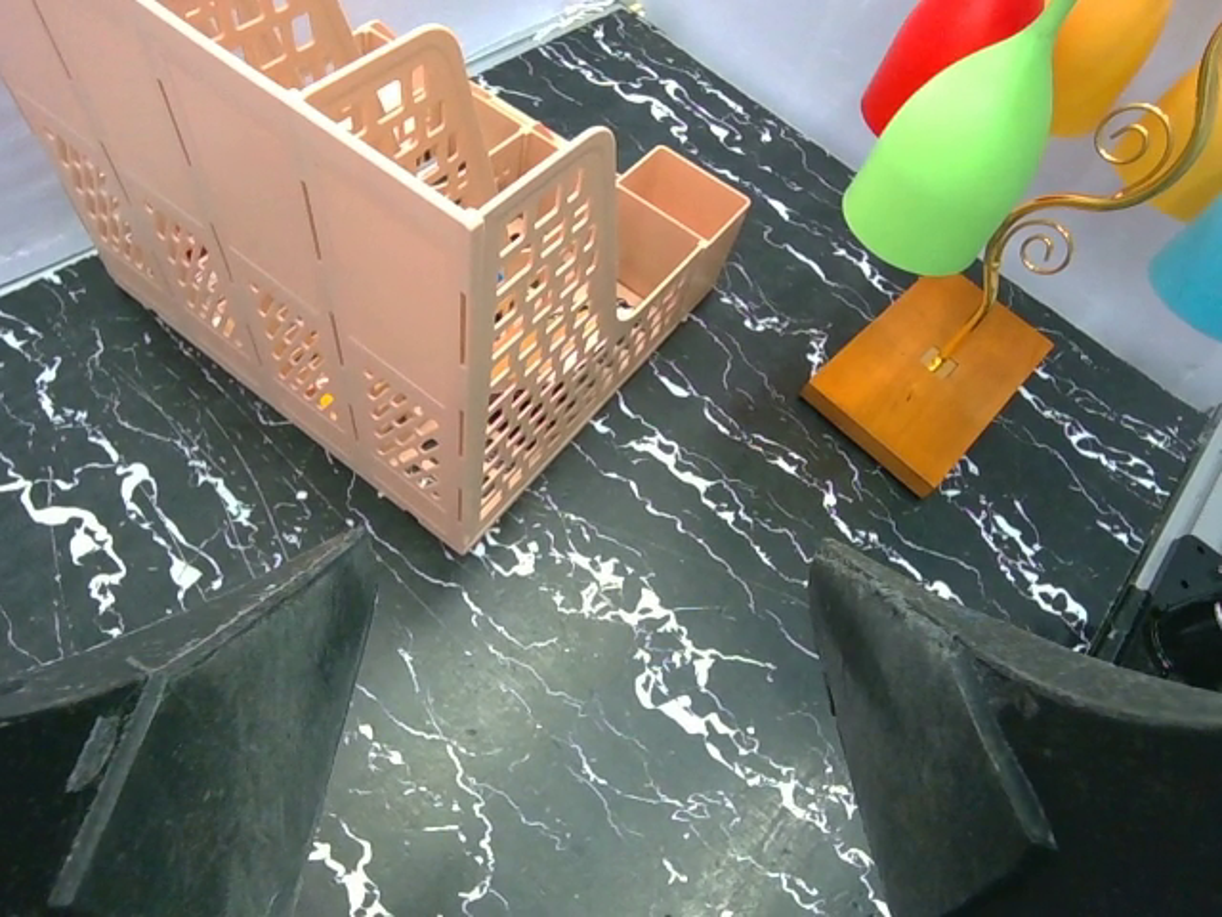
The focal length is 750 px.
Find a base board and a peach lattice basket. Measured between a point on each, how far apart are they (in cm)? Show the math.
Base board: at (919, 419), depth ≈ 55.7 cm
Peach lattice basket: at (434, 277), depth ≈ 26.8 cm
Difference in the image plane ≈ 30.1 cm
Depth difference = 55.7 - 26.8 = 28.9 cm
Distance = √(difference in the image plane² + depth difference²) = √(30.1² + 28.9²) = 41.7 cm
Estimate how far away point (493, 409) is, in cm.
35.9
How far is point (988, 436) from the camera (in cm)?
58.9
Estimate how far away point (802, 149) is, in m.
0.73
